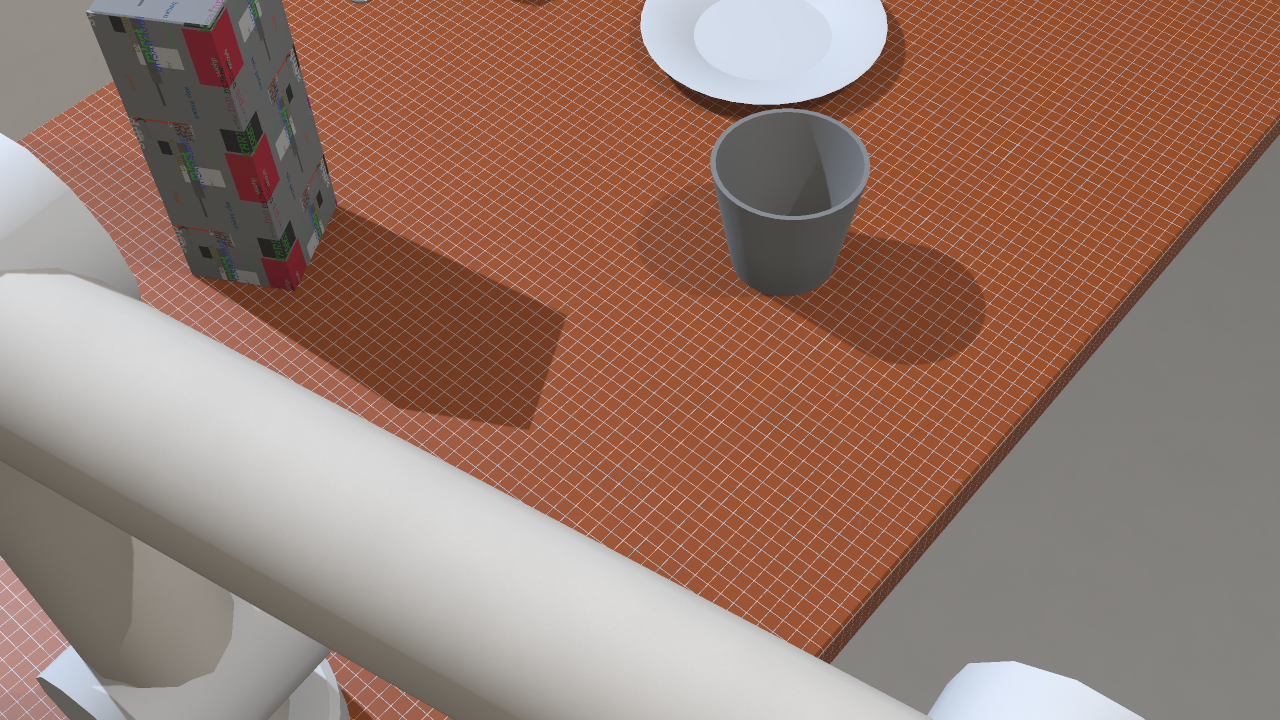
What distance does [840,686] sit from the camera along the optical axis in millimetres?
381

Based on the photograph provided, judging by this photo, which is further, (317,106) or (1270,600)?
(1270,600)

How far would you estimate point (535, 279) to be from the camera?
86.4cm

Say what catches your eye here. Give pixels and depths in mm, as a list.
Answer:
- box (223, 131): 765 mm

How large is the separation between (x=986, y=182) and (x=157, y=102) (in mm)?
493

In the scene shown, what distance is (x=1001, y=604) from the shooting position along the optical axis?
1557mm

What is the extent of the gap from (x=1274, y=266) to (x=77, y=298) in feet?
5.653

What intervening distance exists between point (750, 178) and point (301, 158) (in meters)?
0.263

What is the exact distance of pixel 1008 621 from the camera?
154.4 cm

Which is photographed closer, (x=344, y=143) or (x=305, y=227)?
(x=305, y=227)

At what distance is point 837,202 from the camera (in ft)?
2.788

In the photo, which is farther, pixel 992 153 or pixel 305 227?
pixel 992 153

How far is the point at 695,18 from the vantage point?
3.291ft

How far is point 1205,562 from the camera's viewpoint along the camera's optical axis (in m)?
1.582

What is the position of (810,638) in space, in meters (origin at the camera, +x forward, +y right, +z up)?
(0.712, 0.084, -0.137)

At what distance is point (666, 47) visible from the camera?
0.973 m

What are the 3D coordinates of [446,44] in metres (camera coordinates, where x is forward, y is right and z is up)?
(1.001, -0.134, 0.218)

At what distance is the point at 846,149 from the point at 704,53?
0.192 metres
